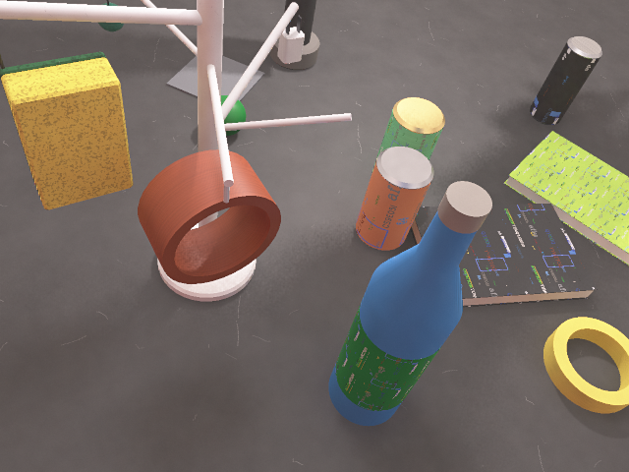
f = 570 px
(1) From where this photo was taken, how far away is the can near [393, 197]? Reply in plain English.
Solution: The distance from the camera to the can near [393, 197] is 63.2cm.
(2) Please estimate how far the can near [393, 197] lies from the spot at pixel [338, 123]. Reply in plain English.
Solution: The estimated distance from the spot at pixel [338, 123] to the can near [393, 197] is 25.5cm.
(3) Could you estimate how far the sponge near [71, 127] is from the camera? Reply in plain English.
Solution: The camera sees the sponge near [71, 127] at a depth of 38.9cm.
(4) At what distance from the camera does the spot at pixel [338, 123] appear? Reply in plain English.
Solution: The camera sees the spot at pixel [338, 123] at a depth of 84.9cm.
(5) Tell me how much more distant the spot at pixel [490, 58] is than the spot at pixel [368, 298]. Reply in plain English.
Solution: The distance from the camera to the spot at pixel [490, 58] minus the distance to the spot at pixel [368, 298] comes out to 57.5cm.
(6) Give the depth of the spot at pixel [370, 344] relative to the camera. Reply in plain English.
Solution: The spot at pixel [370, 344] is at a depth of 46.3cm.
(7) please estimate depth for the spot at pixel [553, 172]
Reply in plain English.
Solution: Looking through the camera, the spot at pixel [553, 172] is about 82.8cm away.
